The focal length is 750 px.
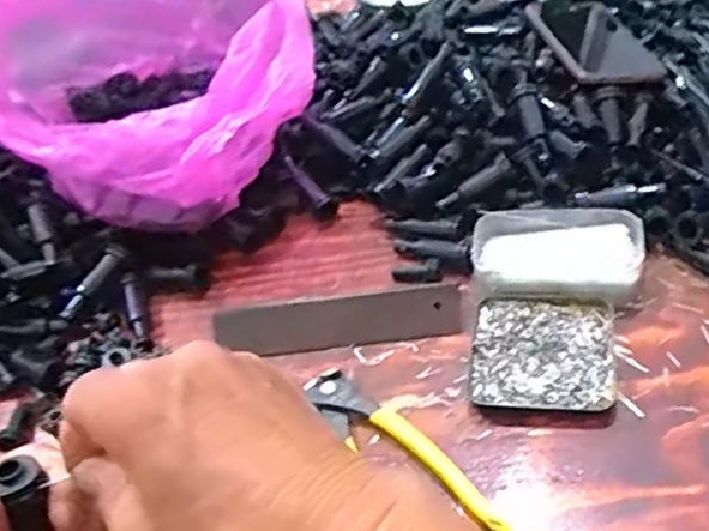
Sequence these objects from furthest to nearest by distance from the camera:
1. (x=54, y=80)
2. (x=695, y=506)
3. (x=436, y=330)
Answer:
(x=54, y=80) > (x=436, y=330) > (x=695, y=506)

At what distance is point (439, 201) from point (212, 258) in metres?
0.184

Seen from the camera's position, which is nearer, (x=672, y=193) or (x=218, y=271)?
(x=672, y=193)

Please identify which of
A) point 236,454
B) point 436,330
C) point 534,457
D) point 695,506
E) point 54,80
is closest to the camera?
point 236,454

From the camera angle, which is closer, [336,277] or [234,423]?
[234,423]

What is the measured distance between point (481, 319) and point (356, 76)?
27.0 centimetres

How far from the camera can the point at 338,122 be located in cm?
66.6

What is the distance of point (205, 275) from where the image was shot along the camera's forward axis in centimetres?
60.9

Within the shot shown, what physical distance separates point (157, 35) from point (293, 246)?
0.248 metres

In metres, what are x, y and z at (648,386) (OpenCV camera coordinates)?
(0.189, 0.078, 0.459)

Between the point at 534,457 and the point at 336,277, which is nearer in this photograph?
the point at 534,457

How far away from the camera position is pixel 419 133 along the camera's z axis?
63.4cm

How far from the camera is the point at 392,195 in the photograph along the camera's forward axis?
1.973 feet

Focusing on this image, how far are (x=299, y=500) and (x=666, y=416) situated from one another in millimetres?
303

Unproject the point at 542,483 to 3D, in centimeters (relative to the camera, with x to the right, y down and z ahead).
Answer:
(11.2, 13.1, 43.3)

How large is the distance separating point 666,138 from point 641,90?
0.148 feet

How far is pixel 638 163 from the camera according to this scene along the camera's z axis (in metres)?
0.568

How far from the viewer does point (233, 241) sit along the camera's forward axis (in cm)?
62.3

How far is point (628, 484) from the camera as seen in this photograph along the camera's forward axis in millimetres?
415

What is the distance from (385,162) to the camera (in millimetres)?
625

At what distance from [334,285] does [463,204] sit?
118mm

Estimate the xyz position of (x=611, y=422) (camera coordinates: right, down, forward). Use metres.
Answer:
(0.159, 0.098, 0.446)

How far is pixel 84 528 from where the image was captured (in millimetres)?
303
